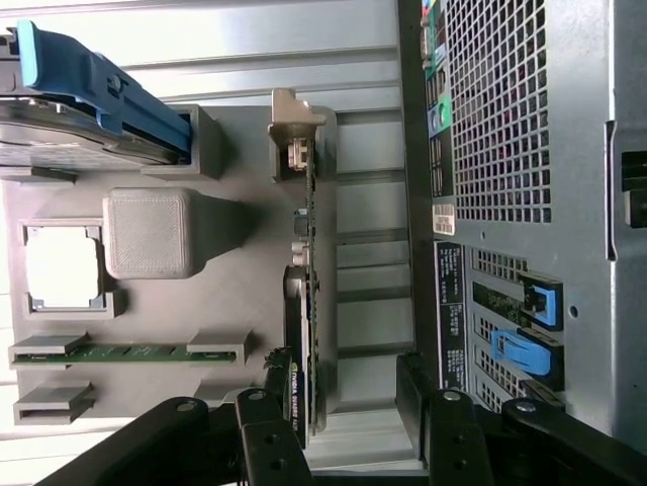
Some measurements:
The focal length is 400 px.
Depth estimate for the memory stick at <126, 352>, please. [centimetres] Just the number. 25.1
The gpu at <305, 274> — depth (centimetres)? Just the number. 19.5
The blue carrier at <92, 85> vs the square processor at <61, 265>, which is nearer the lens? blue carrier
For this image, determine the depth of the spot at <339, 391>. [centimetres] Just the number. 28.0
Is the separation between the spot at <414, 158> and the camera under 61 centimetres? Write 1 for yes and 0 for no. 1
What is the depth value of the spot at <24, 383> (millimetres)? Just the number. 269
